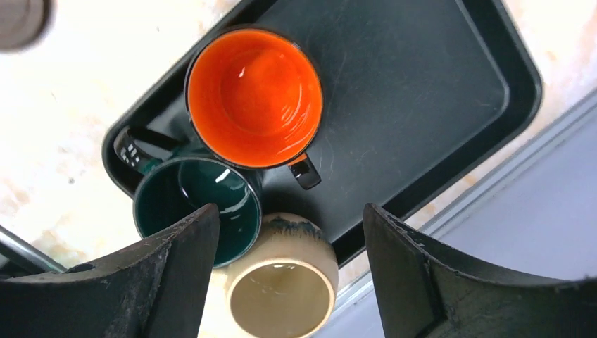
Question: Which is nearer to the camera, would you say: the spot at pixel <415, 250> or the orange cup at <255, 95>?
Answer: the spot at pixel <415, 250>

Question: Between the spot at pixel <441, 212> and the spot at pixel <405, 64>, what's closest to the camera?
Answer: the spot at pixel <405, 64>

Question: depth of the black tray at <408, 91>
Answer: 11.1 in

